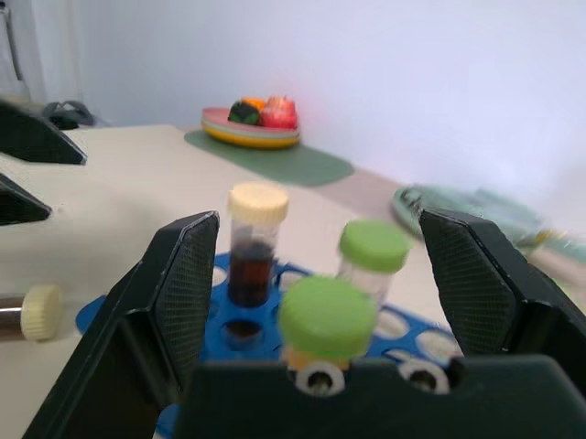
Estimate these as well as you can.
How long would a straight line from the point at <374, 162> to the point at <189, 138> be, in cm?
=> I'd say 35.4 centimetres.
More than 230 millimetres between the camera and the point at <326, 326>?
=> Nope
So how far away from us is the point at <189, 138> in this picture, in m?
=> 0.697 metres or so.
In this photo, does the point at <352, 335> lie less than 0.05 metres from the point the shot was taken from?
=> Nope
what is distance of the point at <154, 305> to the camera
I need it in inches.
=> Approximately 2.4 inches.
